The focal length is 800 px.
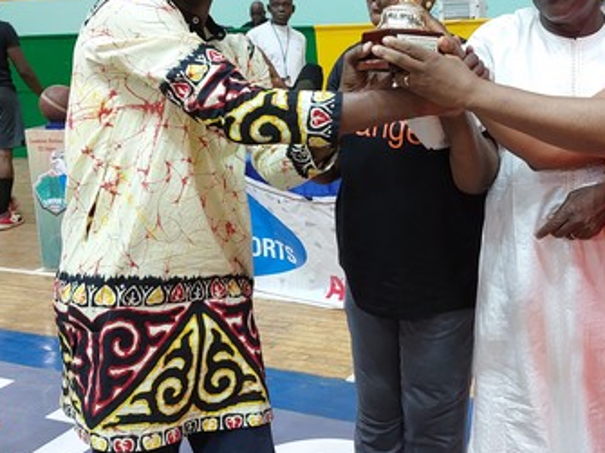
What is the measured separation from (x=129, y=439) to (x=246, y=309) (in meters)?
0.33

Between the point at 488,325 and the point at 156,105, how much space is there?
92cm

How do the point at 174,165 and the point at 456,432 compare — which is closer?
the point at 174,165

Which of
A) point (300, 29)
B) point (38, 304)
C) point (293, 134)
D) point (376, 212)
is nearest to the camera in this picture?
point (293, 134)

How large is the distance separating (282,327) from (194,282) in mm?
2812

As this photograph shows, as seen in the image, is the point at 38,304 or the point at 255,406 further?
the point at 38,304

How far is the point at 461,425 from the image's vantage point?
7.05 feet

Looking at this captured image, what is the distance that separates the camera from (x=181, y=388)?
65.9 inches

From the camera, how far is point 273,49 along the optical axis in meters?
6.74

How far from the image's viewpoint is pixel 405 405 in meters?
2.14

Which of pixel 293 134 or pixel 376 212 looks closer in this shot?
pixel 293 134

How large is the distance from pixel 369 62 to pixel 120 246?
62 cm

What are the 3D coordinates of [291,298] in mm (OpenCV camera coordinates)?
(-55, 423, 4850)

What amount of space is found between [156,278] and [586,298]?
0.92 meters

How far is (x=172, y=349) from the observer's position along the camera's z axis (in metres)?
1.66

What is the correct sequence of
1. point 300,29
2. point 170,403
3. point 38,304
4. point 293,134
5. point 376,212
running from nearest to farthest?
point 293,134 → point 170,403 → point 376,212 → point 38,304 → point 300,29

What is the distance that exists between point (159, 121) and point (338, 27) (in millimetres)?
5183

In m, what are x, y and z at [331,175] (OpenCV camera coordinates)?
(0.08, -0.14, 2.15)

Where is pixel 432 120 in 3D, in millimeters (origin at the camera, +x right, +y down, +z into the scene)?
(287, -235, 1743)

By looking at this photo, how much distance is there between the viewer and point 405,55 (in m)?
1.27

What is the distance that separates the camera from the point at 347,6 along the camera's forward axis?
7.90 meters

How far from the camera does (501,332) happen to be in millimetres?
1876

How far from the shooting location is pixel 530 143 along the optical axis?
62.8 inches
